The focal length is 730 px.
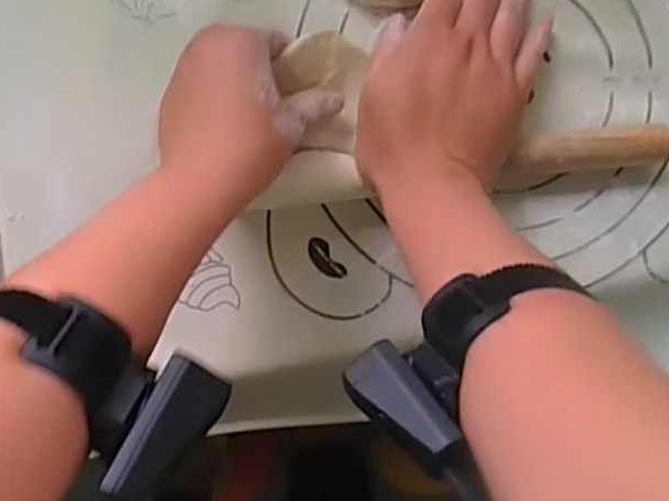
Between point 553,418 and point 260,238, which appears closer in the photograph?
point 553,418

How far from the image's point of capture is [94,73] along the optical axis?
0.479 meters

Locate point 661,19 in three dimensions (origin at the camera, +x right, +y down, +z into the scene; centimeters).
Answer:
(21.2, -14.8, 51.8)

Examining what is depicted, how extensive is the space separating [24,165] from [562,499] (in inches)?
15.15

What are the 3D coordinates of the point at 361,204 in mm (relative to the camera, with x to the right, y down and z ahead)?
(17, -30, 500)

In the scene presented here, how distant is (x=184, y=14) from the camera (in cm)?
47.9

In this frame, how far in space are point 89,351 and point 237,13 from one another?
276 millimetres

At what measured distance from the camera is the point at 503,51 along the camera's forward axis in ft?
1.481

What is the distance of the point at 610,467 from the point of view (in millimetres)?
264

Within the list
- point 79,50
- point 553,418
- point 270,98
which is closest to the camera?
point 553,418

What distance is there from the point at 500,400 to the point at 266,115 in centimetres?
18.8

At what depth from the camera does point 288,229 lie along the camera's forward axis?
0.491m

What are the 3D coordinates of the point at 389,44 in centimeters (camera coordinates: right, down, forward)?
(3.1, -12.1, 45.7)

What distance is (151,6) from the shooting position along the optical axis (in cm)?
47.7

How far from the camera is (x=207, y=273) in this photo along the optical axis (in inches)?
19.12

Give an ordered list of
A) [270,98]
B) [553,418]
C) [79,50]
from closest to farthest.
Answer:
1. [553,418]
2. [270,98]
3. [79,50]

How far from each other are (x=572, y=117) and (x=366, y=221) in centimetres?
15.1

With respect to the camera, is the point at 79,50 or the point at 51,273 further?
the point at 79,50

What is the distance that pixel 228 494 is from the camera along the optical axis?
1.132 metres

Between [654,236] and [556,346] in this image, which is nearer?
[556,346]

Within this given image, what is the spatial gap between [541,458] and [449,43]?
0.253 m

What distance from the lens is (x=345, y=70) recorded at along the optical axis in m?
0.479

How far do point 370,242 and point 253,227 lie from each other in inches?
3.14
